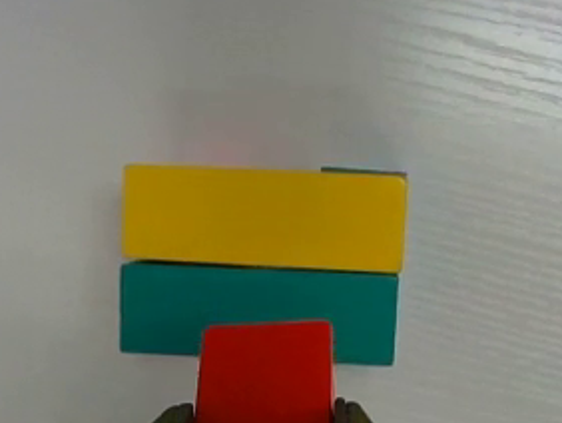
If you cropped rows off the bottom of the photo one at a time, which of the red block seen at (264, 398) or the yellow bar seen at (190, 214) would disappear first? The red block.
Would pushing the red block seen at (264, 398) to the right, as seen from the camera, move it toward the teal block seen at (172, 302)? No.
If you stood opposite the camera facing the lens, which side is the yellow bar on, left or right? Right.
If my eyes are on the red block seen at (264, 398) and I'm where the camera is, should I glance right or left to spot the teal block seen at (172, 302)? Left.
Turning the camera which way, left or right, would fail to move the yellow bar toward the centre of the frame? Right.
